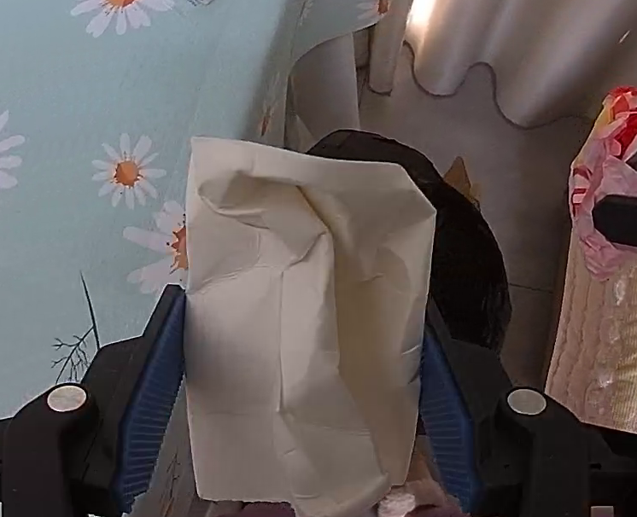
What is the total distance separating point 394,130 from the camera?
1.041m

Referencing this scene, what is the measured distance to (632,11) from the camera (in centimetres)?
68.8

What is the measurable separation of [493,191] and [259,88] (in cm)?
85.7

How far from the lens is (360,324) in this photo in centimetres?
10.3

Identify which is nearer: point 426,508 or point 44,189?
point 44,189

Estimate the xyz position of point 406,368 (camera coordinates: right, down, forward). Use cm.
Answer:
(1.8, 2.3, 10.6)

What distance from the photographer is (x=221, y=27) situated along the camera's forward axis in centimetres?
25.8

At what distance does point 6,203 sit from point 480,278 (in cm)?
44.1

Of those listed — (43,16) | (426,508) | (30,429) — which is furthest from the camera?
(426,508)

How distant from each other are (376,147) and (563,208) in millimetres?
648

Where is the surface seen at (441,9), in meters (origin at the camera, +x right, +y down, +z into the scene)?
(0.227, -0.440, 0.853)

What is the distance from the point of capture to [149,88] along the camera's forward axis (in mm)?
247

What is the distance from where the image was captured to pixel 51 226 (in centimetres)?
22.8

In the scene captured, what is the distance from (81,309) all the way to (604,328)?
693 millimetres

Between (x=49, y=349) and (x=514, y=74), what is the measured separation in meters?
1.014

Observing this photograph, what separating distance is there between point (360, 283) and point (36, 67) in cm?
24.3

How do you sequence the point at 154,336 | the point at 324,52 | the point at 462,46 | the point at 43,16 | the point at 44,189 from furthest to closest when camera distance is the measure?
the point at 462,46, the point at 324,52, the point at 43,16, the point at 44,189, the point at 154,336

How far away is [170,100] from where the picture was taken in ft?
0.809

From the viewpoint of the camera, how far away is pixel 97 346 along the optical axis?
8.60 inches

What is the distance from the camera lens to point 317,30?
0.420 m

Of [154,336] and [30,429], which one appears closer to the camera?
[30,429]

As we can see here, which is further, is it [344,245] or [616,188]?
[616,188]

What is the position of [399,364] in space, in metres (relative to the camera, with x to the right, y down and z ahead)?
(0.016, 0.022, 0.105)
